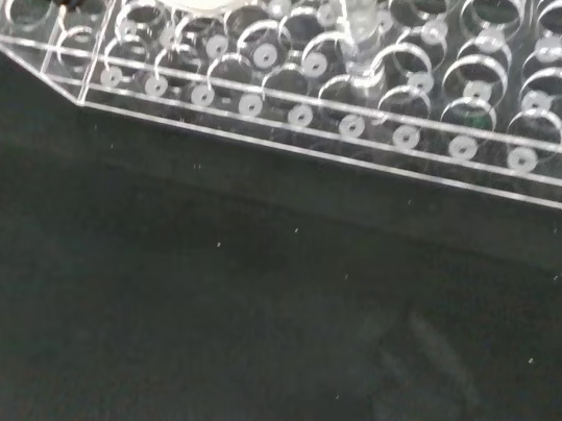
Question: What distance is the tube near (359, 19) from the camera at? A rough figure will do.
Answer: 22 cm

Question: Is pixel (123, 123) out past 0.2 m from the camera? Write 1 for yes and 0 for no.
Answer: 1

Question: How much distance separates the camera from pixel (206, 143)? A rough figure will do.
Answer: 29 cm

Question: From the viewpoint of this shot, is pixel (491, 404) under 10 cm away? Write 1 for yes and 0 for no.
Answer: 0

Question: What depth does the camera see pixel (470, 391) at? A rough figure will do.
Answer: 25 cm

